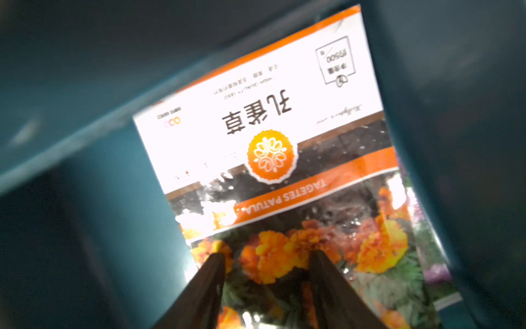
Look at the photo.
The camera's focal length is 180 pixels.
Query: State the lateral offset of the purple-flowered packet located at (436, 273) with respect to the gripper tips.
Result: The arm's lateral step to align the jaws with the purple-flowered packet located at (436, 273) is 8.9 cm right.
Query: What is the projected distance from the fingertips to the orange marigold packet located at (270, 143) along the approach direction?
Result: In the gripper's forward direction, the gap from the tips to the orange marigold packet located at (270, 143) measures 2.2 cm.
Query: Up or down, and how much, to bring the fingers in line with the purple-flowered packet located at (436, 273) in the wrist camera picture?
Result: The TCP, moving up or down in the tool frame to center on the purple-flowered packet located at (436, 273), needs to go 0.3 cm down.
Query: Homework: in the wrist camera image, how far above or below the gripper axis is the orange marigold packet located at (270, 143)?
Result: In gripper coordinates, the vertical delta from the gripper's pointing axis to the orange marigold packet located at (270, 143) is 5.5 cm up.
